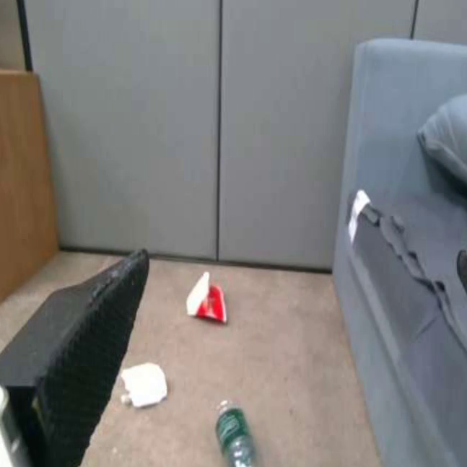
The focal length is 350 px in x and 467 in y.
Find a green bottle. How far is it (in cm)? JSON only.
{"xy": [235, 438], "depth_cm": 59.8}
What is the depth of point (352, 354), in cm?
85.1
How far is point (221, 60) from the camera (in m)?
1.058
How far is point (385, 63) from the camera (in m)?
0.886
